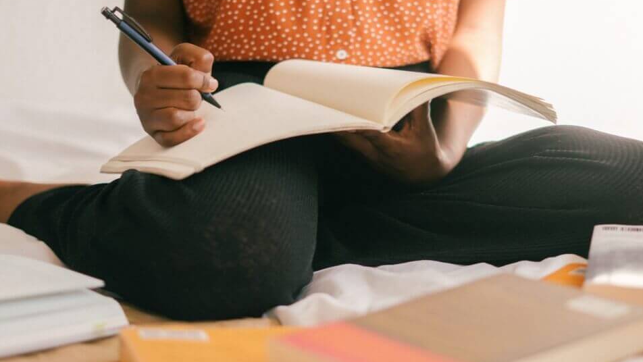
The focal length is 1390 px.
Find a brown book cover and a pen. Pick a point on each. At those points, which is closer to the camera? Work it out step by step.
Brown book cover: pixel (459, 350), depth ≈ 81.0 cm
Pen: pixel (144, 41), depth ≈ 117.9 cm
Comparison: 81.0 < 117.9
Answer: brown book cover
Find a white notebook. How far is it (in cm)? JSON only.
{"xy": [313, 111], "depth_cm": 112.0}
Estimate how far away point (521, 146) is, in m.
1.33
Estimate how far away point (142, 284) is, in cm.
112.4
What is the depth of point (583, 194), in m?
1.25
